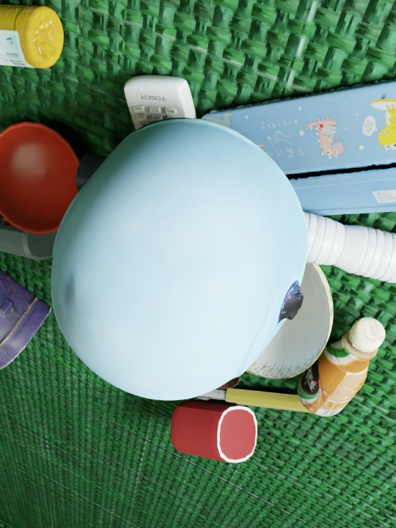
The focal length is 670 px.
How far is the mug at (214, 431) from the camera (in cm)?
99.3
